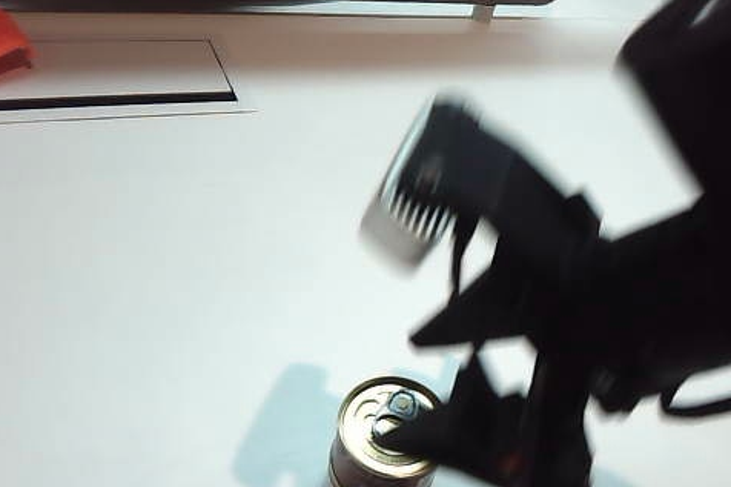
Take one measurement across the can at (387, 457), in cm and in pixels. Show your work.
Physical span ≈ 4.8 cm
Endpoints: (332, 448), (432, 466)
Apparent span = sqrt((432 - 332)^2 + (466 - 448)^2) = 102 px
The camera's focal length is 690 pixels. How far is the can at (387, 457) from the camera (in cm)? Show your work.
Depth = focal length * physical span / apparent span = 690 * 4.8 / 102 = 32.5 cm
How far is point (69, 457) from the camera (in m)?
0.351
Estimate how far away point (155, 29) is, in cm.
61.9
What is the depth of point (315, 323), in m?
0.447
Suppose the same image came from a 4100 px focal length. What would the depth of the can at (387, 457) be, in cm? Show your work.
Depth = focal length * physical span / apparent span = 4100 * 4.8 / 102 = 192.9 cm
